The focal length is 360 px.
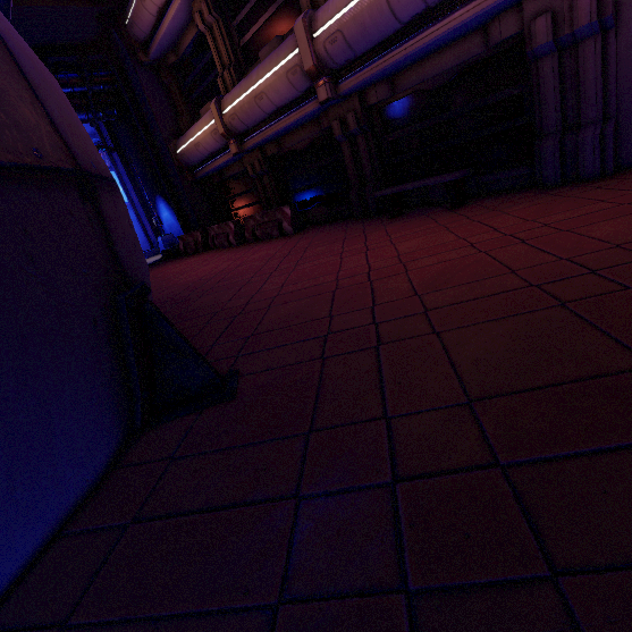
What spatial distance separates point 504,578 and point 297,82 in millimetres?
10559

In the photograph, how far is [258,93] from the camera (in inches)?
407

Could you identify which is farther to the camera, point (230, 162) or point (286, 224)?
point (230, 162)

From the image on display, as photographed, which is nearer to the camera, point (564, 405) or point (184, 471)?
point (564, 405)

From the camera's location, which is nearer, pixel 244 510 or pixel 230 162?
pixel 244 510

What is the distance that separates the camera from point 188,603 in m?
1.34

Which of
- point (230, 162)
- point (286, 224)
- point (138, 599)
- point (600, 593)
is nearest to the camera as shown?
point (600, 593)

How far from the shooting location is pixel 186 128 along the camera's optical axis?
1619 cm

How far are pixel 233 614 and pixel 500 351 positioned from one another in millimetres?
1905

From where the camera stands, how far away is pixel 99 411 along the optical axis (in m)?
2.16

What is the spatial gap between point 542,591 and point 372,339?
1979 millimetres

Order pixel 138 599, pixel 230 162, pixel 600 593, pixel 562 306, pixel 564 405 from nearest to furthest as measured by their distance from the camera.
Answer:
pixel 600 593, pixel 138 599, pixel 564 405, pixel 562 306, pixel 230 162

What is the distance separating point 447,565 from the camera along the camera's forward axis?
1.18m

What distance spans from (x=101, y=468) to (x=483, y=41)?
8.67 metres

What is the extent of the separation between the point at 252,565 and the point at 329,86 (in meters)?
9.56

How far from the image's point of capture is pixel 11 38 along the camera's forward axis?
2.33m

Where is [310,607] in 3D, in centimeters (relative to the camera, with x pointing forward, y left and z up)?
(119, 2, -97)

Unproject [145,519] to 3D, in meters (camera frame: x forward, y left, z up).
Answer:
(1.82, 0.84, -1.01)

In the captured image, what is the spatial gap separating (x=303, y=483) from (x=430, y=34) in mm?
7926

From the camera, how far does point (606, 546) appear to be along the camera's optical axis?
108cm

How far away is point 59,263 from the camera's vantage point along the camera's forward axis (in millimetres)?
1934

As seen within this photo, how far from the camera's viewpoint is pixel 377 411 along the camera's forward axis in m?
2.04

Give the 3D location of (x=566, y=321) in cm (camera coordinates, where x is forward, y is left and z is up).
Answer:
(229, -162, -4)
